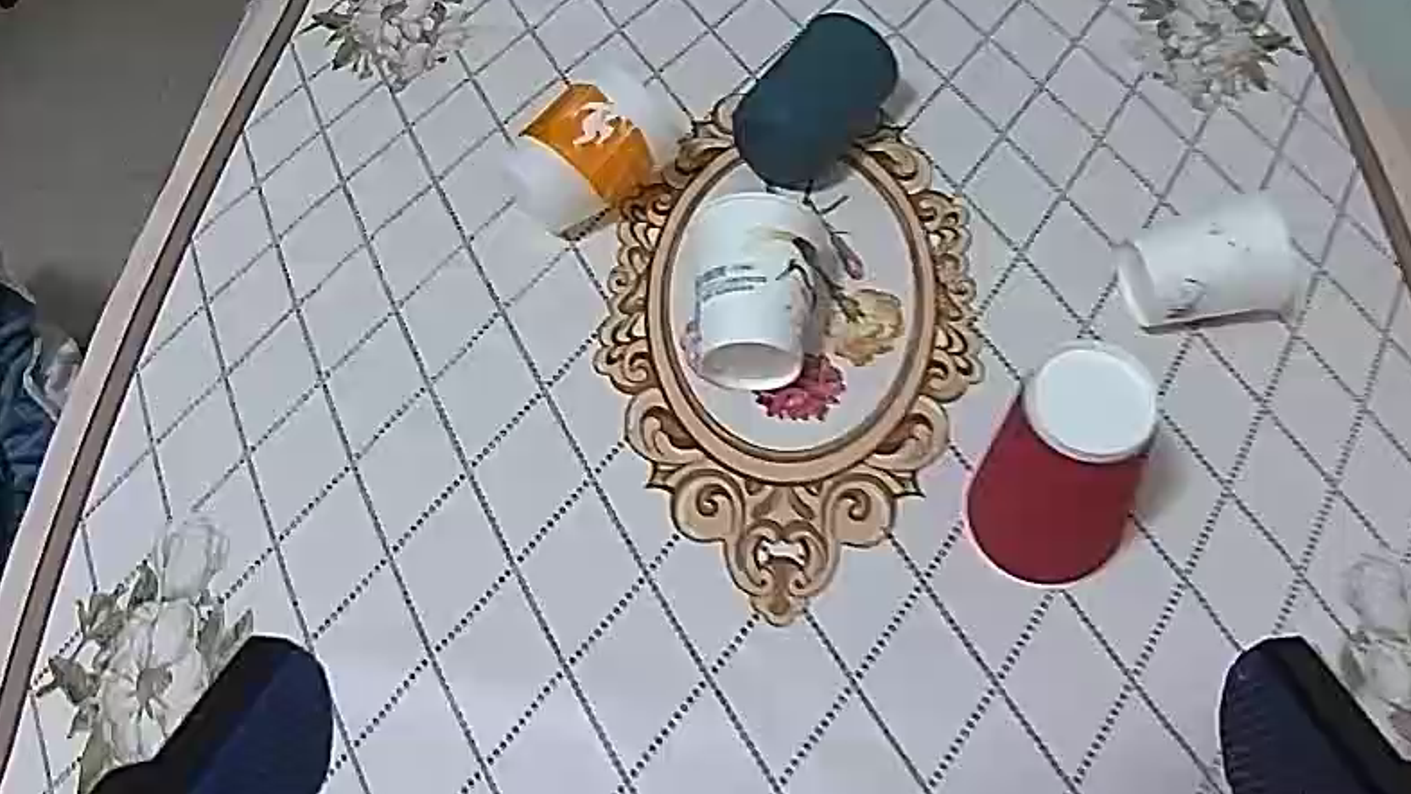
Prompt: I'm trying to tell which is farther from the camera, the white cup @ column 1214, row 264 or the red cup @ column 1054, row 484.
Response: The white cup is the more distant one.

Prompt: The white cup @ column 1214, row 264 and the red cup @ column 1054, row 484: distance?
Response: ~7.7 in

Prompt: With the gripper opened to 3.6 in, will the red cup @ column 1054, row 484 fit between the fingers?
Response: yes

